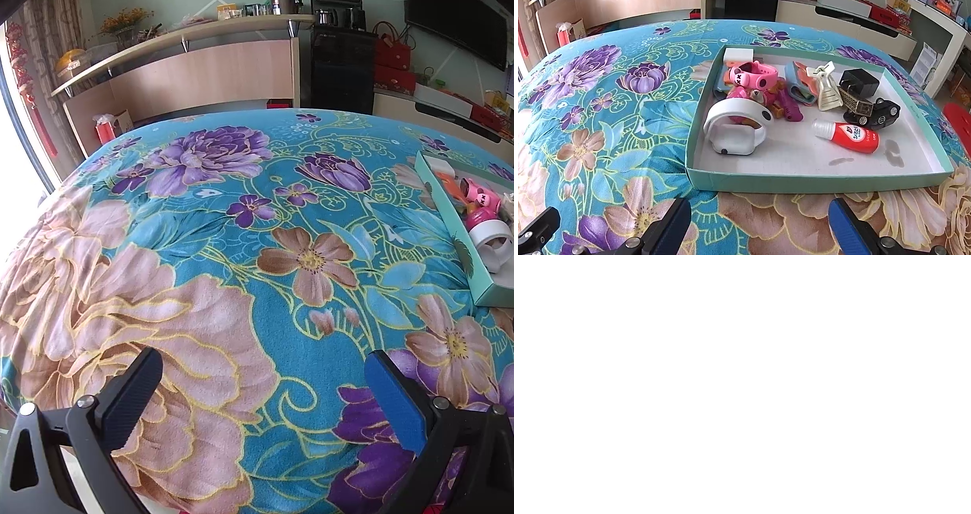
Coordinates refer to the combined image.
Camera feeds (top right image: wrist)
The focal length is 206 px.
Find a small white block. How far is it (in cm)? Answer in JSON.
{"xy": [740, 53], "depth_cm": 27.4}
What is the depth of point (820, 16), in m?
1.16
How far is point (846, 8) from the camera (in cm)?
114.8
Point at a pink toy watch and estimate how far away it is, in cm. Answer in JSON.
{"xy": [756, 76], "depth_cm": 19.1}
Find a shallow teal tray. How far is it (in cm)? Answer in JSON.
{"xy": [813, 180], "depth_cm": 15.0}
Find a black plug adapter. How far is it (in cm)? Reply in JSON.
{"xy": [858, 81], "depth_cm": 24.6}
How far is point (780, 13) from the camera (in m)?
1.15
